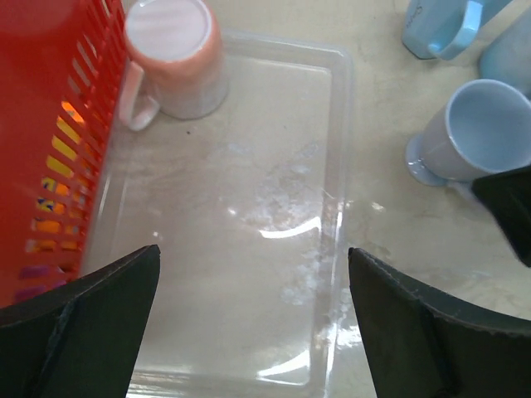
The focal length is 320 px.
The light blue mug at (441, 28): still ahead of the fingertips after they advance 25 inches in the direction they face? no
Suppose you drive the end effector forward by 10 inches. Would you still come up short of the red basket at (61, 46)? no
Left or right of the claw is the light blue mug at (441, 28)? right
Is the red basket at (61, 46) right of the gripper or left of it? left
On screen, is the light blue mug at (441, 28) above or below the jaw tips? above
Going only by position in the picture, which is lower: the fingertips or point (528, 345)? point (528, 345)
